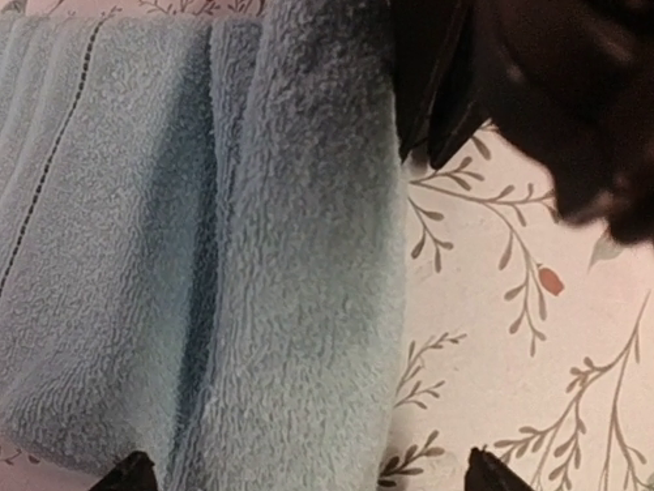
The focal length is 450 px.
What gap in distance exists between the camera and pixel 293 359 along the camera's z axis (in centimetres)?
8.4

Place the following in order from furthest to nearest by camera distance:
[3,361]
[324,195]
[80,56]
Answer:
1. [80,56]
2. [3,361]
3. [324,195]

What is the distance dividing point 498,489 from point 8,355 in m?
0.142

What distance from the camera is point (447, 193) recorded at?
0.141m

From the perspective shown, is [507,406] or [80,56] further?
[80,56]

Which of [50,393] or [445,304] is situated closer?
[50,393]

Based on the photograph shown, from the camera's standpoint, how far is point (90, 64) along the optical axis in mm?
141

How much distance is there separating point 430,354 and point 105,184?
114mm

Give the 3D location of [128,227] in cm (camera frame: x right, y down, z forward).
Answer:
(-5.9, -0.5, 12.4)

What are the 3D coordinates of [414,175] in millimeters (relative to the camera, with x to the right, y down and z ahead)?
(29, -23, 143)

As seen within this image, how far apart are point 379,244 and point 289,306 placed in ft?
0.075

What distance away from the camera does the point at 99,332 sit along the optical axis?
11.4 centimetres

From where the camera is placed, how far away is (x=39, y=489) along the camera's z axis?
0.375ft

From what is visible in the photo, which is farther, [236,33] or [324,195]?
[236,33]

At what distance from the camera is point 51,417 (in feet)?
0.322

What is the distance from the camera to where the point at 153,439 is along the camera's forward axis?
0.110 m

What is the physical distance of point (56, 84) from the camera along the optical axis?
0.144 m

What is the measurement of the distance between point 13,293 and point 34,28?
0.129 m

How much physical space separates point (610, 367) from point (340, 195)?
0.111 meters

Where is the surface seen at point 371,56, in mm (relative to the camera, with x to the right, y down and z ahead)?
(11, -46, 103)

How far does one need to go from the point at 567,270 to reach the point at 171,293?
12.5 centimetres

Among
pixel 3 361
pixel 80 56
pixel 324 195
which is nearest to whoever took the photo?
pixel 324 195

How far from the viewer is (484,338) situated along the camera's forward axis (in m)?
0.129
